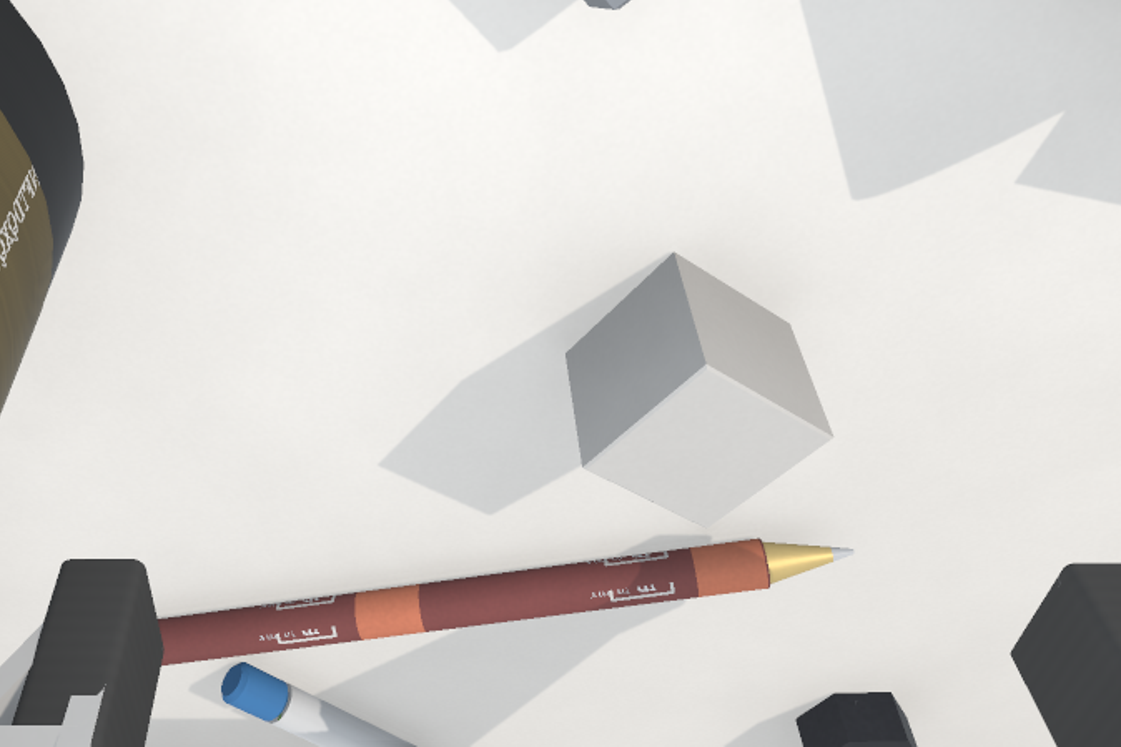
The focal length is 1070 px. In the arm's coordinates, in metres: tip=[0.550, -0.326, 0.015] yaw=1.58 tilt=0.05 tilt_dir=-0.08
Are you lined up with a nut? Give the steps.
Nut: at (855, 722)
Spot straight below the gripper: (571, 419)
Gap right in the picture ~ 0.062 m
Gap up in the picture ~ -0.076 m
Picture right, in the arm's axes = (cos(yaw), sin(yaw)) = (cos(1.58), sin(1.58)) = (-0.009, 1.000)
Picture up, in the arm's axes = (-sin(yaw), cos(yaw)) = (-1.000, -0.009)
Move = gap right * picture right + gap up * picture up = 0.062 * (-0.009, 1.000) + (-0.076) * (-1.000, -0.009) = (0.075, 0.063) m
New position = tip + move = (0.550, -0.326) + (0.075, 0.063) = (0.625, -0.263) m
Distance to move = sqrt(0.075**2 + 0.063**2) = 0.098 m
Lined up (within 0.02 m)? 0.098 >= 0.02, so no
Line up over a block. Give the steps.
Block: at (692, 395)
Spot straight below the gripper: (571, 419)
Gap right in the picture ~ 0.008 m
Gap up in the picture ~ 0.027 m
Picture right, in the arm's axes = (cos(yaw), sin(yaw)) = (cos(1.58), sin(1.58)) = (-0.009, 1.000)
Picture up, in the arm's axes = (-sin(yaw), cos(yaw)) = (-1.000, -0.009)
Move = gap right * picture right + gap up * picture up = 0.008 * (-0.009, 1.000) + 0.027 * (-1.000, -0.009) = (-0.027, 0.008) m
New position = tip + move = (0.550, -0.326) + (-0.027, 0.008) = (0.523, -0.318) m
Distance to move = sqrt((-0.027)**2 + 0.008**2) = 0.028 m
Lined up before the move (within 0.02 m)? 0.028 >= 0.02, so no
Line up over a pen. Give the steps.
Pen: at (489, 599)
Spot straight below the gripper: (571, 419)
Gap right in the picture ~ -0.010 m
Gap up in the picture ~ -0.036 m
Picture right, in the arm's axes = (cos(yaw), sin(yaw)) = (cos(1.58), sin(1.58)) = (-0.009, 1.000)
Picture up, in the arm's axes = (-sin(yaw), cos(yaw)) = (-1.000, -0.009)
Move = gap right * picture right + gap up * picture up = -0.010 * (-0.009, 1.000) + (-0.036) * (-1.000, -0.009) = (0.036, -0.010) m
New position = tip + move = (0.550, -0.326) + (0.036, -0.010) = (0.586, -0.336) m
Distance to move = sqrt(0.036**2 + (-0.010)**2) = 0.037 m
Lined up before the move (within 0.02 m)? 0.037 >= 0.02, so no
